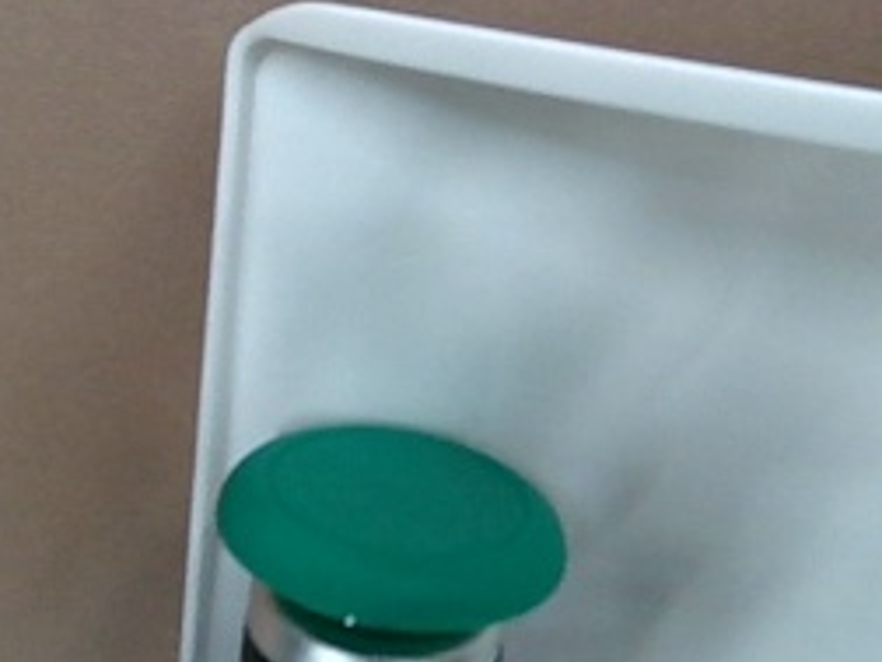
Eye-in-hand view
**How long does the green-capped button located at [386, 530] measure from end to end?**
approximately 38 millimeters

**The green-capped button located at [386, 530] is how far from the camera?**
approximately 150 millimeters

